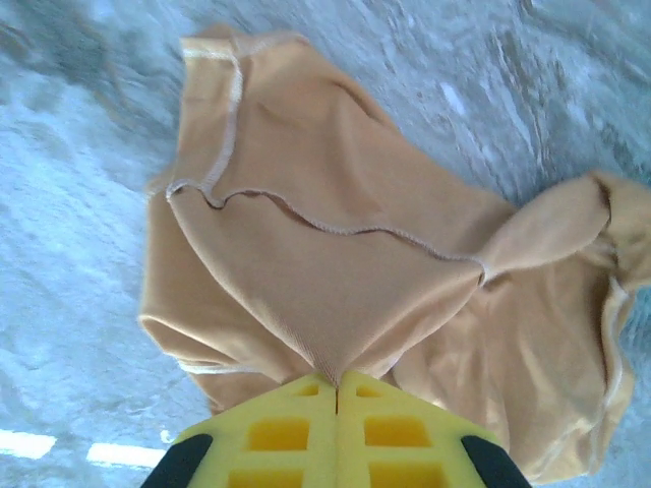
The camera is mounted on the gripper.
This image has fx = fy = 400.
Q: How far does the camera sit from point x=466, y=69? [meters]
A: Its depth is about 0.341m.
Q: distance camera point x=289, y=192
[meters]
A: Roughly 0.262m.
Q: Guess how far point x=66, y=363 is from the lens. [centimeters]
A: It's about 22.6cm away.
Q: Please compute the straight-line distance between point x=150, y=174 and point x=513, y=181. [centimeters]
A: That's roughly 30.0cm.
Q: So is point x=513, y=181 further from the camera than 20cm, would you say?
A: yes
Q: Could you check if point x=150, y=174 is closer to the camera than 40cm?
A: yes
